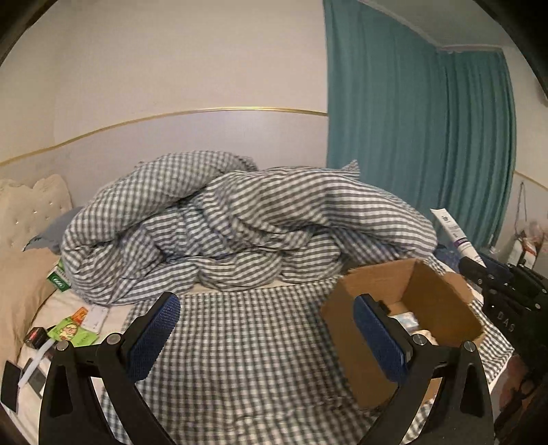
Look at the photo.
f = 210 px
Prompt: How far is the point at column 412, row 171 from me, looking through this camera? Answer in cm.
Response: 167.1 cm

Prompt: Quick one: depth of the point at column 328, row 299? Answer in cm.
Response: 43.2 cm

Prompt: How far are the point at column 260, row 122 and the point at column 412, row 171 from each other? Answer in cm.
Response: 156.1 cm

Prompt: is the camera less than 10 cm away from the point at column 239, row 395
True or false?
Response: false

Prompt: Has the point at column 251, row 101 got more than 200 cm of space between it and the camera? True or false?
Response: false

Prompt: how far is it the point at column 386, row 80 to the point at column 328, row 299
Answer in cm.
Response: 186.6 cm

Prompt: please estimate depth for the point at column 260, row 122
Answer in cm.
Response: 121.1 cm

